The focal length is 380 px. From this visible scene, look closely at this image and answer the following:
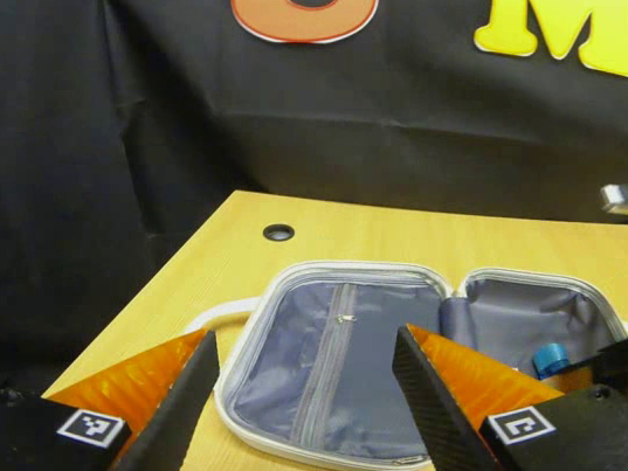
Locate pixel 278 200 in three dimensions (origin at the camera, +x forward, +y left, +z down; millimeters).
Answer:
(693, 66, -74)

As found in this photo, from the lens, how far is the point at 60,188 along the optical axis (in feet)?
1.861

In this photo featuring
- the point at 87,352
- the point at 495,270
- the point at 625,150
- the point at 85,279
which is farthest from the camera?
the point at 85,279

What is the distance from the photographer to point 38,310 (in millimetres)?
628

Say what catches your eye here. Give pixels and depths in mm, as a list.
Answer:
- suitcase (268, 303): 357 mm

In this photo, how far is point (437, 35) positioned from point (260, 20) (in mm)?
306

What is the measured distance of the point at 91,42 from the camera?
1.595 ft

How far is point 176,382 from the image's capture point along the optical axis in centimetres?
10.4

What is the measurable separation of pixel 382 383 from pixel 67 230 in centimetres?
63.7

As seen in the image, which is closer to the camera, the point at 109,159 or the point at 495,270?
the point at 495,270

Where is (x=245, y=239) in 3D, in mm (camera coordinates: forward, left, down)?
(581, 109, 8)

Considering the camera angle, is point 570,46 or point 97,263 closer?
point 570,46

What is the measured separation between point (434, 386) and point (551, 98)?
62.0 centimetres

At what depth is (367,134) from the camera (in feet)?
2.016

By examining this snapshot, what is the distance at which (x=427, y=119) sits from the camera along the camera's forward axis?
57.5 centimetres

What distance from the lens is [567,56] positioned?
44.7cm

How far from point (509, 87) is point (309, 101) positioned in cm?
35.0

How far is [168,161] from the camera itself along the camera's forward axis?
69.8 centimetres
